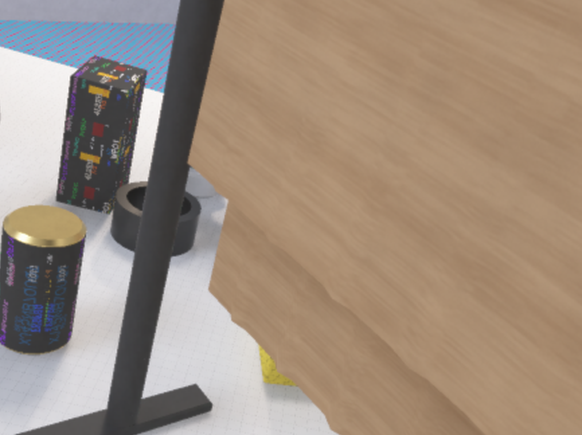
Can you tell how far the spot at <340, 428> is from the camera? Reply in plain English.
It's roughly 41.4 centimetres from the lens.

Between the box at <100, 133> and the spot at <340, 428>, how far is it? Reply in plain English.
Around 56.4 centimetres.

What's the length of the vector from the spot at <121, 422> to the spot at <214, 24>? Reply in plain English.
32.8 centimetres or so.

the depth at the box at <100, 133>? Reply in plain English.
Somewhere near 86.9 centimetres.

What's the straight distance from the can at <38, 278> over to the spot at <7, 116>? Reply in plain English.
Close to 55.2 centimetres.

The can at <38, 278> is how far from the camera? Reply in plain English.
Close to 62.0 centimetres.

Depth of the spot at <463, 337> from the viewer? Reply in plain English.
Somewhere near 29.4 centimetres.

